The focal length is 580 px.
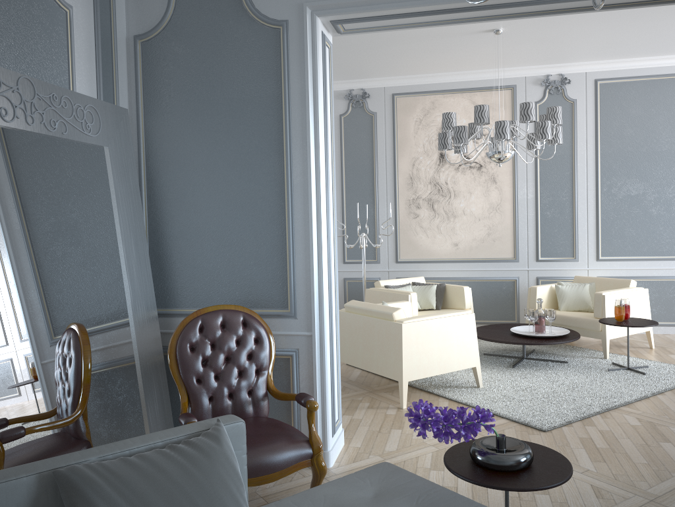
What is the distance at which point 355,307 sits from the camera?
4214 mm

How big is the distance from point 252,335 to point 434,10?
1744 millimetres

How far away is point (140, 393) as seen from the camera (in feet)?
8.87

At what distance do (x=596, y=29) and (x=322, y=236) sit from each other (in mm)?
3455

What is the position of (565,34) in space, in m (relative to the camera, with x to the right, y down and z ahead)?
(1.93, -1.77, 4.96)

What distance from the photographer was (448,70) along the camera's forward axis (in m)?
6.07

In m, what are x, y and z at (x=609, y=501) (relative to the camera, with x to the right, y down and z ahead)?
(1.15, 1.09, 2.47)

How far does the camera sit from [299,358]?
113 inches

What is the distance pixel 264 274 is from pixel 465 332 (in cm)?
178

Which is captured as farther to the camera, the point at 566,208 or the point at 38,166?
the point at 566,208

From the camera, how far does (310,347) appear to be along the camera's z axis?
9.39ft

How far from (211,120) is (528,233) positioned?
4.16 m

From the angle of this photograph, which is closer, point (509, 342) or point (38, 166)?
point (38, 166)

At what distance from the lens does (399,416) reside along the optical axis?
11.8 ft

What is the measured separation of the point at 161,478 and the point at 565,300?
4.84m

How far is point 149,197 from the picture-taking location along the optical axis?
3008 millimetres

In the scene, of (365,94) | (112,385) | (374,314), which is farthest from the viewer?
(365,94)

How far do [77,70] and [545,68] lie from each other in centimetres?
482

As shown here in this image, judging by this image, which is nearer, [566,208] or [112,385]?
[112,385]

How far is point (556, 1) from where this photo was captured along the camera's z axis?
8.69ft

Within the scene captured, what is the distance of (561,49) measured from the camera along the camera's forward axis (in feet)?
17.7

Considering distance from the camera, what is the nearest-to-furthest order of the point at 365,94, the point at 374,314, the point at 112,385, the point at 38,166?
1. the point at 38,166
2. the point at 112,385
3. the point at 374,314
4. the point at 365,94

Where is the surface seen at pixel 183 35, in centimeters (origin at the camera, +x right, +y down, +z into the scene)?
(-77, -104, 294)
